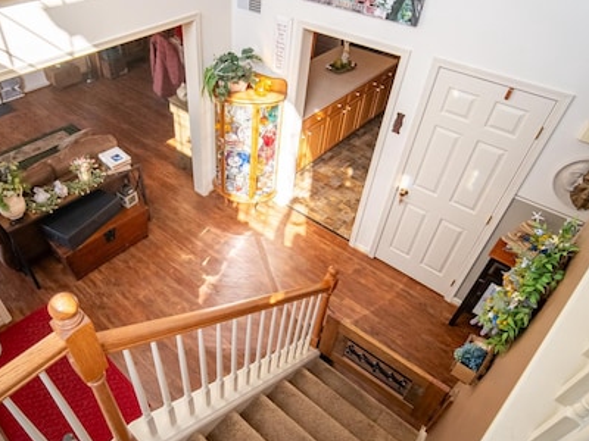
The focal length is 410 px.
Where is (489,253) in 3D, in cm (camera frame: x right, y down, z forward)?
(160, 28, 371)

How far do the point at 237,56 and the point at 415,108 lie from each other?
6.17 feet

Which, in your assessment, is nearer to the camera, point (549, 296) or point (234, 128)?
point (549, 296)

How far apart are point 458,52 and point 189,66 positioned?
98.4 inches

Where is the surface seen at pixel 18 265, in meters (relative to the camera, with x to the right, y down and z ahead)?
(-2.94, 0.48, 3.97)

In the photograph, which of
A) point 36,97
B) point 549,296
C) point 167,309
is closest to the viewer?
point 549,296

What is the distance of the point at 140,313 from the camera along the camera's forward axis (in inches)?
150

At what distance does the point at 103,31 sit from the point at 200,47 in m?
1.12

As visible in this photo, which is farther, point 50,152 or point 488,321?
point 50,152

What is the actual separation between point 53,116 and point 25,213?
12.4 ft

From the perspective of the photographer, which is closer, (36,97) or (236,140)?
(236,140)

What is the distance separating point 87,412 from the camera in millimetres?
3080

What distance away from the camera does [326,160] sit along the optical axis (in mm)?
5975

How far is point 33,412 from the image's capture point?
9.90ft

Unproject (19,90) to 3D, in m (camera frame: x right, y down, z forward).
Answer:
(-5.18, -2.46, 7.00)

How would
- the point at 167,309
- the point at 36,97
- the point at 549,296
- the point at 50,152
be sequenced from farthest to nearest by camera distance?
the point at 36,97, the point at 50,152, the point at 167,309, the point at 549,296

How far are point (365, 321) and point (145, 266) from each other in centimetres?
234

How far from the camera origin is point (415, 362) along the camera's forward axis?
3779 mm

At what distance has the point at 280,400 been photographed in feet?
8.95

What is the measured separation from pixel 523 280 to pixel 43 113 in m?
7.45

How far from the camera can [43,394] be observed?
3.15 meters

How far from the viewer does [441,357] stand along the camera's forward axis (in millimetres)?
3841

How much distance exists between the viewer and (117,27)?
316 cm
